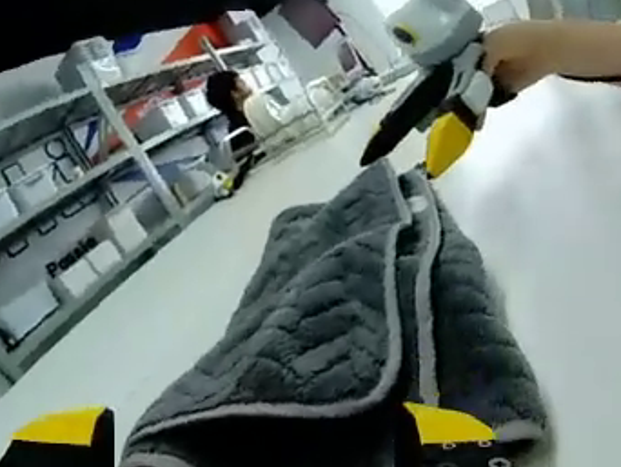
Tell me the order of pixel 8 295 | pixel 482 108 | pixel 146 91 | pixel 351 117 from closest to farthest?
pixel 482 108, pixel 351 117, pixel 8 295, pixel 146 91

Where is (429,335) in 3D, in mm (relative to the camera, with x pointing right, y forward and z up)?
(55, 163, -45)

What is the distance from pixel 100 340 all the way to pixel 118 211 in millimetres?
2167

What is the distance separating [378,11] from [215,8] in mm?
2619

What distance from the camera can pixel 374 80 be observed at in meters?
1.64

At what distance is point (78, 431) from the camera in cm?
7.7

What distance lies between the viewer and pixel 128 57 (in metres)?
2.75

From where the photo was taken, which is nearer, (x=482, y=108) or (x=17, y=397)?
(x=482, y=108)

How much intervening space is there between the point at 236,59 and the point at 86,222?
3133 mm

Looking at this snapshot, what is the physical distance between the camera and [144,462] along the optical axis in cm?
12.3

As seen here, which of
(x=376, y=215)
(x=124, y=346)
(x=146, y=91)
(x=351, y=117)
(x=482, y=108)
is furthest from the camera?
(x=146, y=91)

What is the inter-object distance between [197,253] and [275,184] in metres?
0.29

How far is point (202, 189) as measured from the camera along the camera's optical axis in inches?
124.94

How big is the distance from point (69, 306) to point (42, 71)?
2.31 meters

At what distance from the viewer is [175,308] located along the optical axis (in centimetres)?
49.9

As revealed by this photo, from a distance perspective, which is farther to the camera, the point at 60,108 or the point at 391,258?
the point at 60,108

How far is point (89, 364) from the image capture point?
0.48 meters

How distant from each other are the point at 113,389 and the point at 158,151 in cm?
345.6

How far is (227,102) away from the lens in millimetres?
2035

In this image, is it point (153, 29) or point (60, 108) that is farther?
point (153, 29)

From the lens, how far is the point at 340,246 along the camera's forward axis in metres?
0.22

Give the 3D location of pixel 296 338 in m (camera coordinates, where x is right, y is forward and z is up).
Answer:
(-0.005, 0.161, -0.045)

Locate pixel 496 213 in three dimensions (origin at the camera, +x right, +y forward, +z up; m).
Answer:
(0.141, 0.265, 0.015)
